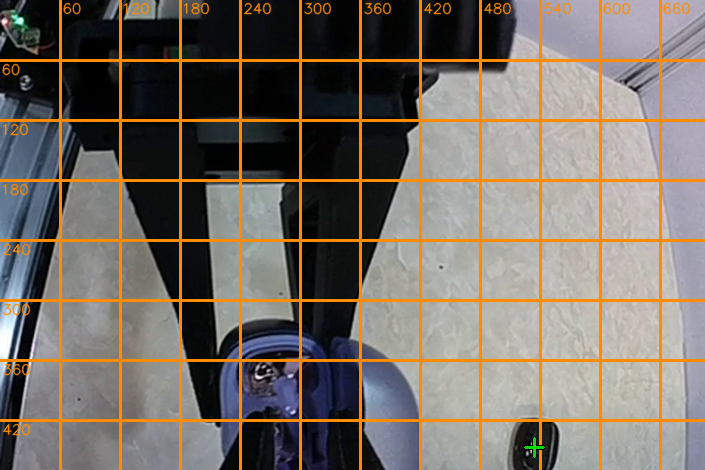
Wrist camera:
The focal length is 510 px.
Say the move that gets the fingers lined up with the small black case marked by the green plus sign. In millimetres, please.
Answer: You'd go 204 millimetres to the right and 274 millimetres down.
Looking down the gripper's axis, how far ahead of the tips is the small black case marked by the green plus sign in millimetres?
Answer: 160 millimetres more.
